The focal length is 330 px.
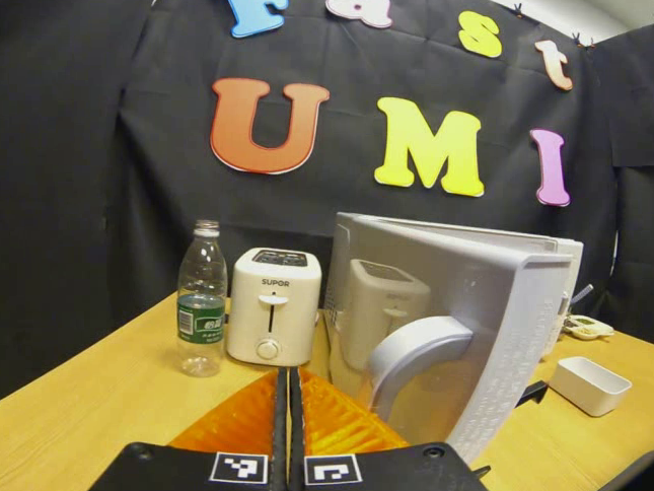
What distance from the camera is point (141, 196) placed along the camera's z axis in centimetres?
69.5

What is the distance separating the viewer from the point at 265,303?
0.40 metres

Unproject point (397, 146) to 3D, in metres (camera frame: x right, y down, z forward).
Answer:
(0.197, -0.300, 0.825)

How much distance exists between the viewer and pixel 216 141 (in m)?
0.73

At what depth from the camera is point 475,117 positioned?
0.85 metres

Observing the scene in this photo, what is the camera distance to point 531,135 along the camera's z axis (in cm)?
85.4

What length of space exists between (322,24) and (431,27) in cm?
37.2

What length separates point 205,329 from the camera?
34.3 cm

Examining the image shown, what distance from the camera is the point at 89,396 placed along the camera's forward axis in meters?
0.23

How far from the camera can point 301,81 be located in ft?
2.51

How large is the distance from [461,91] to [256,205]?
2.421ft

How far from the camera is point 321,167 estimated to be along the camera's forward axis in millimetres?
793

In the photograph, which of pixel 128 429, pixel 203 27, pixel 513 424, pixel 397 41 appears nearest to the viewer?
pixel 128 429

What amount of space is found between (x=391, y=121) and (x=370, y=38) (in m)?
0.32

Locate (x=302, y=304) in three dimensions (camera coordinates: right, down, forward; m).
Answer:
(-0.030, 0.086, 0.406)

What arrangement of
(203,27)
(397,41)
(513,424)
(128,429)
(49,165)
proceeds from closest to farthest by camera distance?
(128,429) → (513,424) → (49,165) → (203,27) → (397,41)

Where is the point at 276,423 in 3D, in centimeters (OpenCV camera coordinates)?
(-1.6, 7.0, 9.5)

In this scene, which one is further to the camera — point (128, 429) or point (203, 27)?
point (203, 27)

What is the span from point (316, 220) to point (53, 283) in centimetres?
65.4

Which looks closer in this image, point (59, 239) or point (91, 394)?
point (91, 394)

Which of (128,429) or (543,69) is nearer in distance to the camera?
(128,429)

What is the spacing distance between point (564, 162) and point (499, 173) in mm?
307

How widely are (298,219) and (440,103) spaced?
1.885ft
